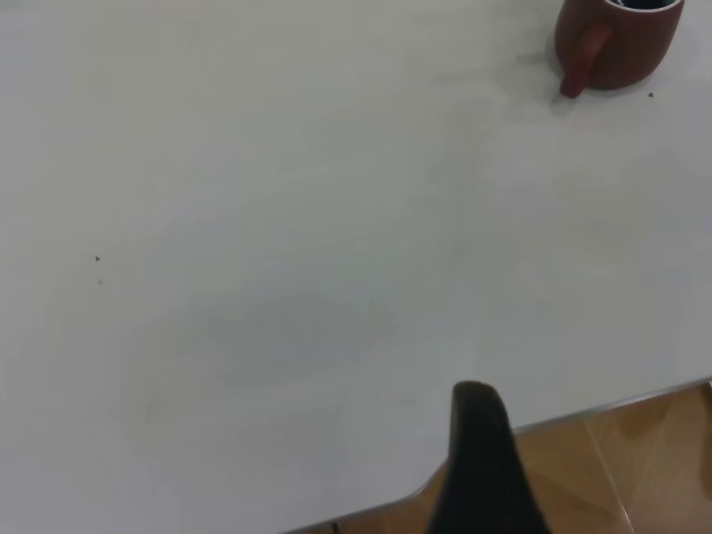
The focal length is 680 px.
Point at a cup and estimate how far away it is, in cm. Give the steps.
Pixel: (617, 50)
Endpoints: (554, 49), (668, 49)
Apparent size = 668 − 554 = 114 px
Actual size ≈ 9.1 cm
Distance = focal length × actual size / apparent size = 680 × 9.1 / 114 = 54.3 cm
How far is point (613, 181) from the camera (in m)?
0.561
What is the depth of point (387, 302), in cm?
51.8
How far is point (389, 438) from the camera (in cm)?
47.3
